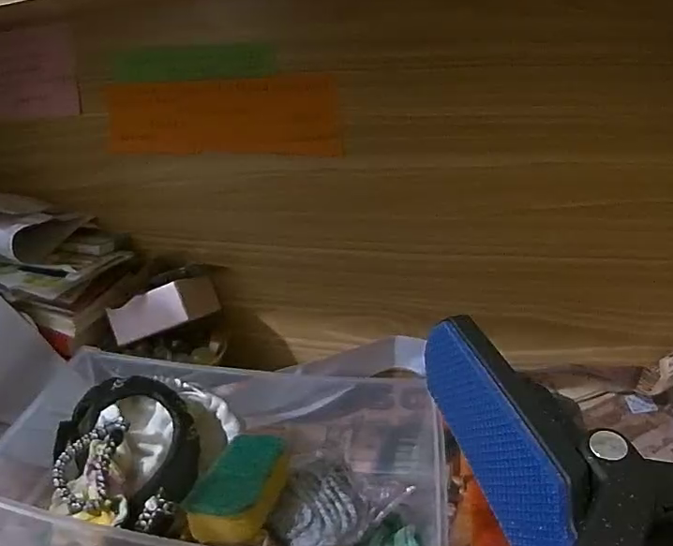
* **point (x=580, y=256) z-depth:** 0.436 m.
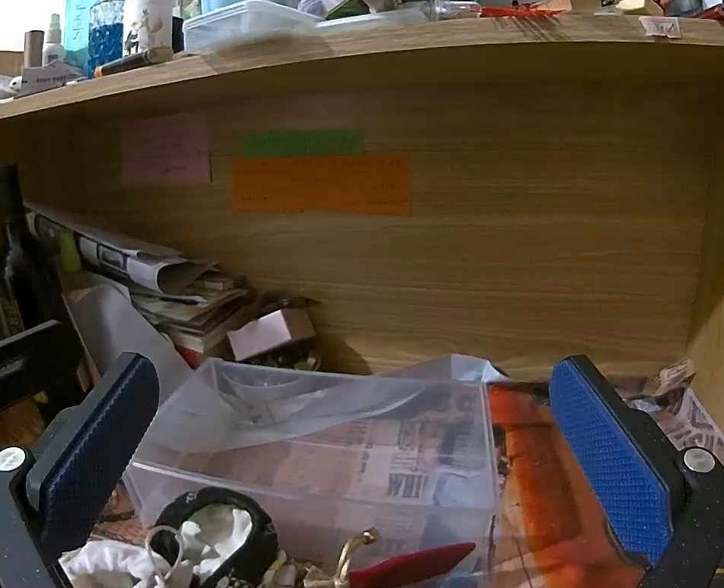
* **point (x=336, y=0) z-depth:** 0.249 m.
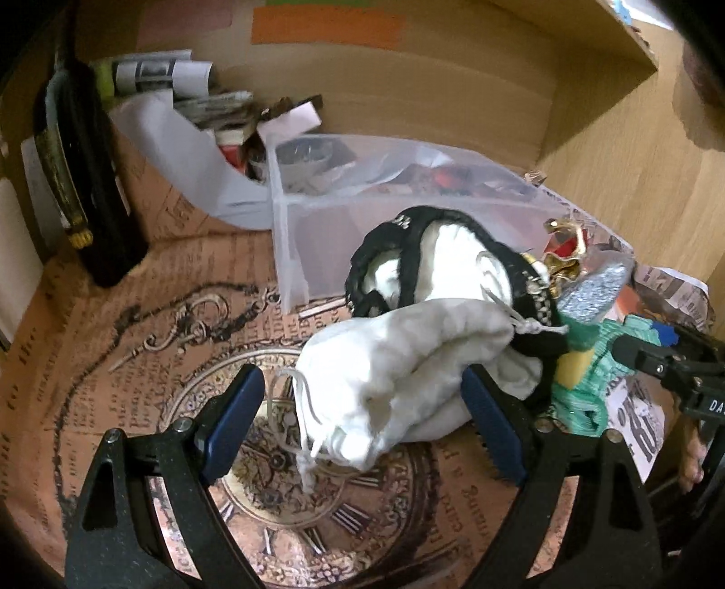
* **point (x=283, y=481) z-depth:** 0.095 m.
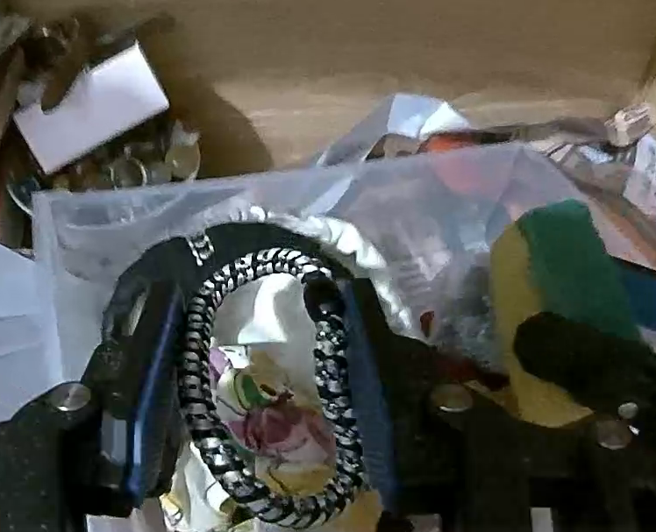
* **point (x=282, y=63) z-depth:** 0.321 m.
